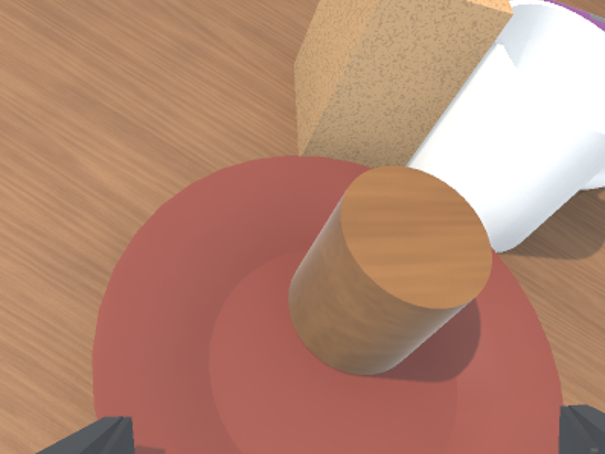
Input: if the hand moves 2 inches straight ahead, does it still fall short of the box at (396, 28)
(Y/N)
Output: Y
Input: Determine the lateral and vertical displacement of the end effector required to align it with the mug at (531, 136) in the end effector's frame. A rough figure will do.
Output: right by 3 inches, up by 3 inches
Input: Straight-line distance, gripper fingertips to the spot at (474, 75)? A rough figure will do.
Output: 6 inches
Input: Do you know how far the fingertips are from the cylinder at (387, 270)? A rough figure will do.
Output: 2 inches
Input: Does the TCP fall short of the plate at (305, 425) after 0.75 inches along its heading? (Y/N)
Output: Y
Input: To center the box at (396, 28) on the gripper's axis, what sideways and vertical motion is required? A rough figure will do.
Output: right by 1 inch, up by 4 inches
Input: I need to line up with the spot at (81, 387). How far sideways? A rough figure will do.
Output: left by 3 inches
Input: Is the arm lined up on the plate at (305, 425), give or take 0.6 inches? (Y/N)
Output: N
